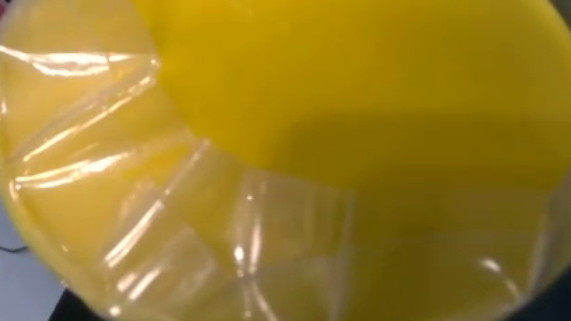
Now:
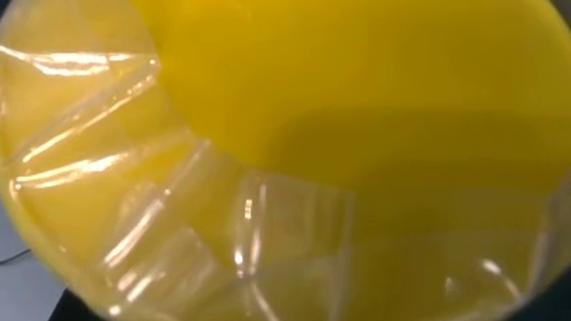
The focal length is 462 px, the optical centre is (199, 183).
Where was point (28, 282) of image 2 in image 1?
[42, 271]
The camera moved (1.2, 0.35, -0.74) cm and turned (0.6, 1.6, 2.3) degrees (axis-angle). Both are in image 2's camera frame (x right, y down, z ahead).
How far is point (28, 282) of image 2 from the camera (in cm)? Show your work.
In image 1: (42, 271)
Lens distortion: small
Corrected for the turn = (42, 271) rotated by (-0.6, -1.6, -2.3) degrees = (31, 283)
Shift in x = 31 - 28 = 3 px, too small to triangulate
Estimated depth ~ 124.4 cm
